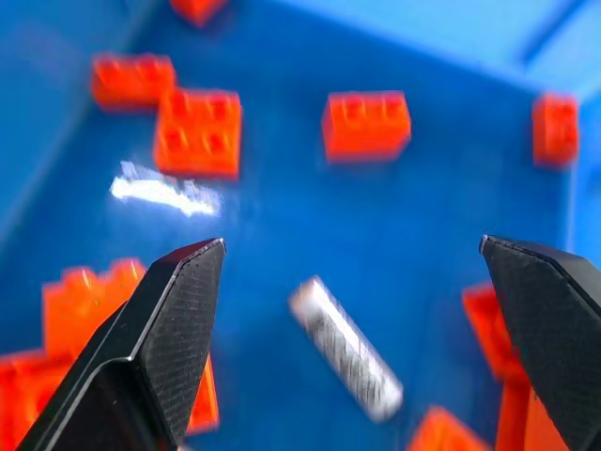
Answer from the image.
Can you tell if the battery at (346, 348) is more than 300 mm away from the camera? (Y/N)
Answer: N
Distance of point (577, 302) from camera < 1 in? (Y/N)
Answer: N
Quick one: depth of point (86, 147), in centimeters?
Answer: 15.4
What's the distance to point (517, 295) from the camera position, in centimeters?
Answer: 8.6
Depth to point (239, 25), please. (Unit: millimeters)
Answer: 182
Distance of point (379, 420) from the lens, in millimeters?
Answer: 136
